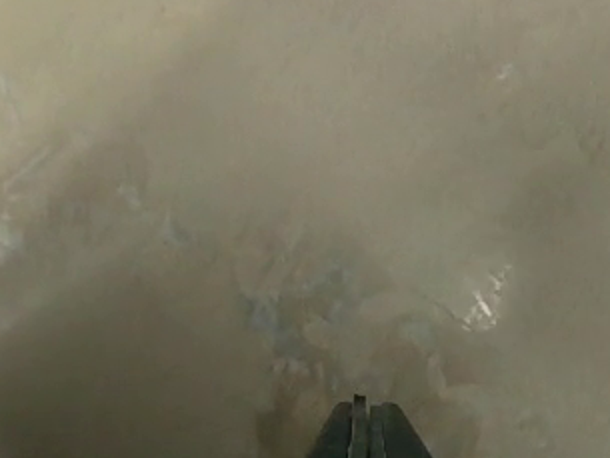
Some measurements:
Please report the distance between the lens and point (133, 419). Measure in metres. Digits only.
0.326

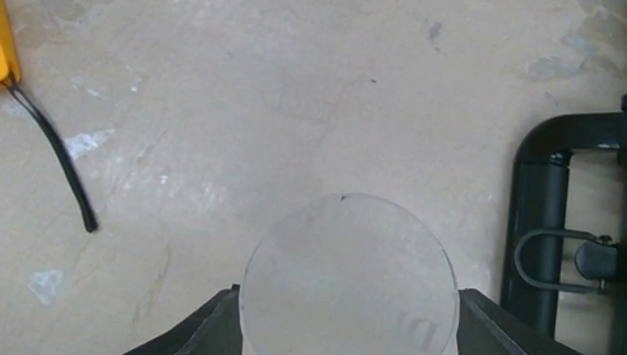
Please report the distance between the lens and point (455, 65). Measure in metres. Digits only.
0.293

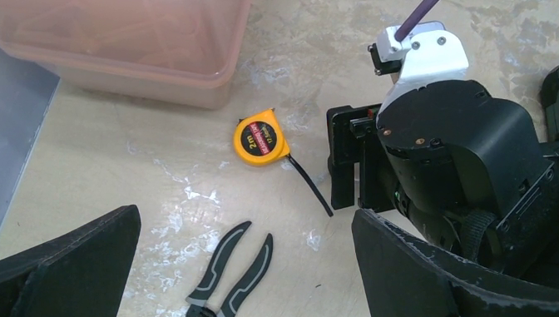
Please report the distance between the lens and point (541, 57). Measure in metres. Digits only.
0.472

